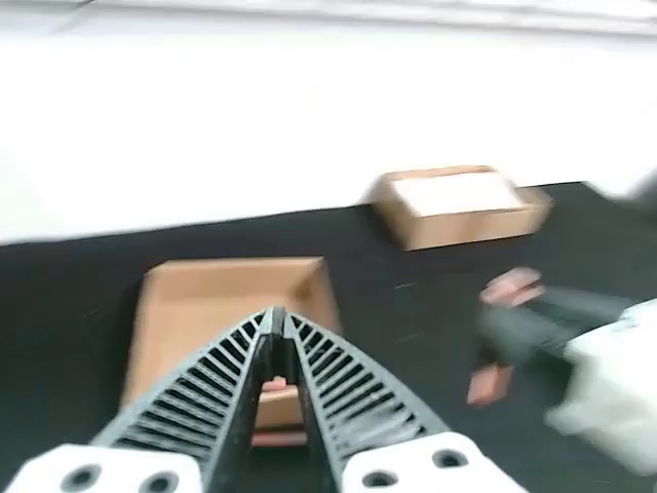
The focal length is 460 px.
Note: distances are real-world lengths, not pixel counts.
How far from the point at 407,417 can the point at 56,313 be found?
0.450 metres

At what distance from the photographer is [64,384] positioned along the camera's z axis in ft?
1.237

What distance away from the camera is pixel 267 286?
18.09 inches

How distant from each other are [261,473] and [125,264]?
28.8cm

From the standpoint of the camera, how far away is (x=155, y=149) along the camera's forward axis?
1.655 feet

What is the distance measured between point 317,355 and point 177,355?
1.089 feet

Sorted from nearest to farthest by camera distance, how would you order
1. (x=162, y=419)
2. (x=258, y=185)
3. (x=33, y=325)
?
1. (x=162, y=419)
2. (x=33, y=325)
3. (x=258, y=185)

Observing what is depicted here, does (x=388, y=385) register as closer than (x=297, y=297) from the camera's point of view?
Yes

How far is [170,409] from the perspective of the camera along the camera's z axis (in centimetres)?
9.0

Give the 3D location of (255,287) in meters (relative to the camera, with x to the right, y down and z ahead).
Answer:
(-0.074, 0.041, 0.455)

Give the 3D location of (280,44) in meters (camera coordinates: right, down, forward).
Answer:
(-0.053, -0.214, 0.496)

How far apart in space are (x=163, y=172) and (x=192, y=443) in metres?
0.485

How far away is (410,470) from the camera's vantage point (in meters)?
0.074

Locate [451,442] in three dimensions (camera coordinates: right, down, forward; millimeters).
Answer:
(21, 33, 79)

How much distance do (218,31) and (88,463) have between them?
0.467 meters

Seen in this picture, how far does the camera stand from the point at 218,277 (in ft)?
1.445

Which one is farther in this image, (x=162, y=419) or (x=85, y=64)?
(x=85, y=64)

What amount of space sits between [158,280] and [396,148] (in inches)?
14.57

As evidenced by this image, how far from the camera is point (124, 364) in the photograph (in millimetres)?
405

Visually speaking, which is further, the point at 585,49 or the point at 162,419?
the point at 585,49

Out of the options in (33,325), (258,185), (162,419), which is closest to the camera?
(162,419)

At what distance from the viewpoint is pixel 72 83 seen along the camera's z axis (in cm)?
43.4

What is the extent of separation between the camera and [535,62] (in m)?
0.660
